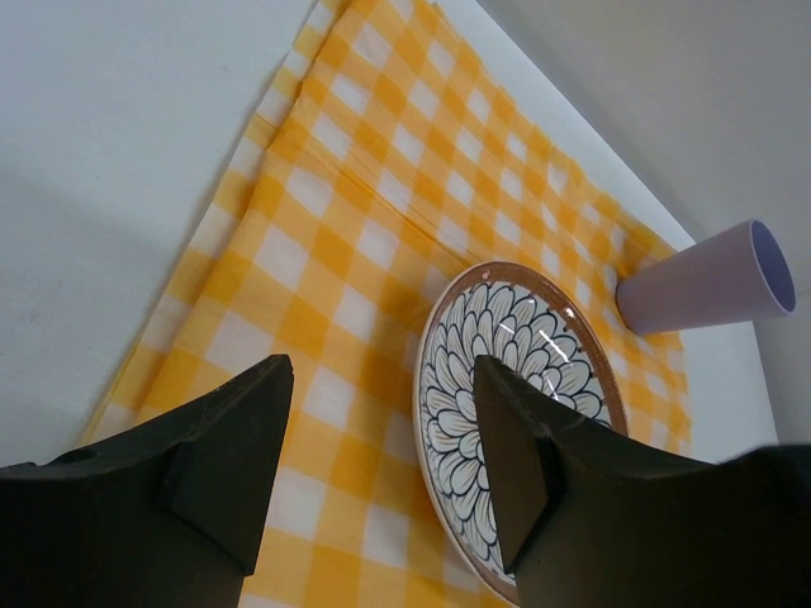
Operator: Is the tool tip left of the cup? Return a boolean.
Robot: true
Operator: Is the plate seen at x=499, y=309 leftward or rightward of the gripper?
Robot: right
Operator: How far must the jaws travel forward to reach the level of the cloth seen at x=407, y=174?
Robot: 8 inches
Operator: Along the approach axis only, how far from the fingertips to the plate?
Robot: 5 inches
